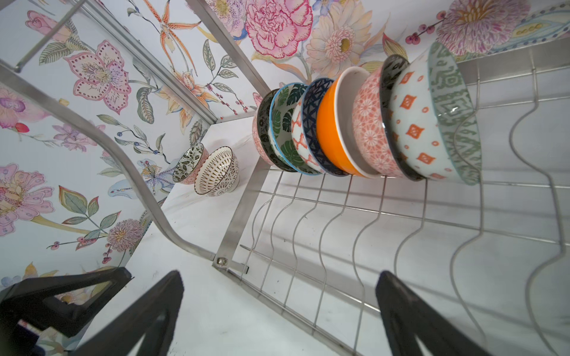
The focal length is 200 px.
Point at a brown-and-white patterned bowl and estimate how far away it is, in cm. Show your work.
Pixel: (188, 161)
Opposite edges: (180, 182), (201, 143)
Apparent size = √((201 - 180)² + (182 - 143)²) = 44 px
True size ≈ 11.6 cm
Depth = focal length × true size / apparent size = 200 × 11.6 / 44 = 52.7 cm
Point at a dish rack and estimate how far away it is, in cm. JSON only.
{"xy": [509, 240], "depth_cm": 17.5}
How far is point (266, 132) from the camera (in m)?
0.265
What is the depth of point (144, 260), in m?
0.516
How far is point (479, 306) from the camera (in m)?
0.167
